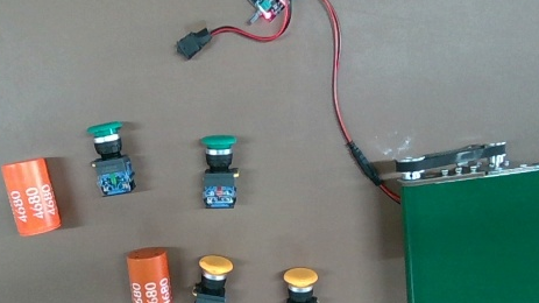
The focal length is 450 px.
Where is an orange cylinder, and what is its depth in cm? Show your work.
Pixel: (27, 177)
Opposite edges: (22, 161), (40, 232)
Apparent span = √((40 − 22)² + (232 − 161)²) = 73 px
Physical span ≈ 7.9 cm
Depth = focal length × physical span ÷ apparent span = 450 × 7.9 ÷ 73 = 48.7 cm
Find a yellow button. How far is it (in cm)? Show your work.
Pixel: (298, 276)
Opposite edges: (284, 277), (317, 277)
Apparent span = 317 − 284 = 33 px
Physical span ≈ 3.7 cm
Depth = focal length × physical span ÷ apparent span = 450 × 3.7 ÷ 33 = 50.5 cm
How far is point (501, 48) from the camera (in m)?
0.486
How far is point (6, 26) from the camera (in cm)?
49.1
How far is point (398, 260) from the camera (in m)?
0.537
